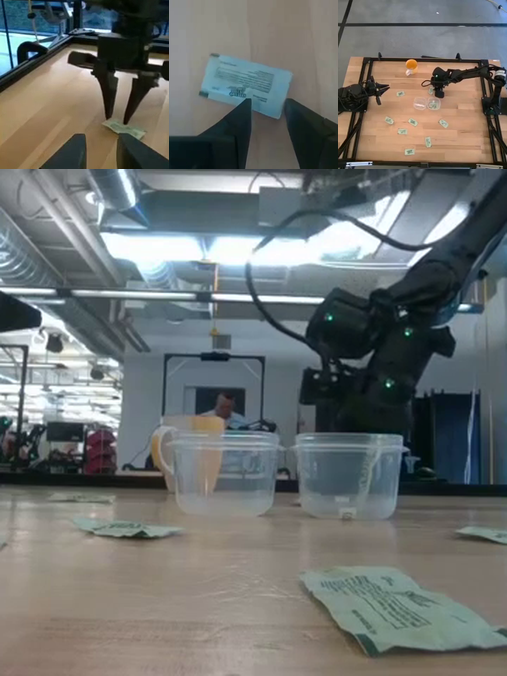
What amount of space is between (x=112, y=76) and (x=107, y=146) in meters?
0.104

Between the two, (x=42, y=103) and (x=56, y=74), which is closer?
(x=42, y=103)

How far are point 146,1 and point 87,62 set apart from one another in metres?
0.127

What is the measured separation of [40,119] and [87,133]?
0.080 m

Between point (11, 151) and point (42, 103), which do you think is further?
point (42, 103)

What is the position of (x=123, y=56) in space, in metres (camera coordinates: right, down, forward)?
(0.051, -0.038, 0.392)

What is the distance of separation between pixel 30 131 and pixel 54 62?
29.7 centimetres

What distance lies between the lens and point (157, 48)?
28.90 inches

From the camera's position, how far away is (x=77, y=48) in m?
0.773

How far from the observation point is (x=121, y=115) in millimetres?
462

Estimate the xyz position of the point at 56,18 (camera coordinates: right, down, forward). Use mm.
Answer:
(-238, -563, 2453)

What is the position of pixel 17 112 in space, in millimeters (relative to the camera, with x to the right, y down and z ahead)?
(-110, 46, 459)

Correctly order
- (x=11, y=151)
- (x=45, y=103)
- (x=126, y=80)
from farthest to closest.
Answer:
(x=126, y=80)
(x=45, y=103)
(x=11, y=151)

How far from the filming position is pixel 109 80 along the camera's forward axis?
0.422m

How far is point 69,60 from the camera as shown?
0.456m

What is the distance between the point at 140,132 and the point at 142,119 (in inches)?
1.42

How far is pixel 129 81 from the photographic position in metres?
0.577

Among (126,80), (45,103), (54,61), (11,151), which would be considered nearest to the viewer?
(11,151)

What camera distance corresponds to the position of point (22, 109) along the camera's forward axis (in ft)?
1.538

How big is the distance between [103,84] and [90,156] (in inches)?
4.36

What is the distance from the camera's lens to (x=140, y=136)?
0.408 meters

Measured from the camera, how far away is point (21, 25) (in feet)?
11.014
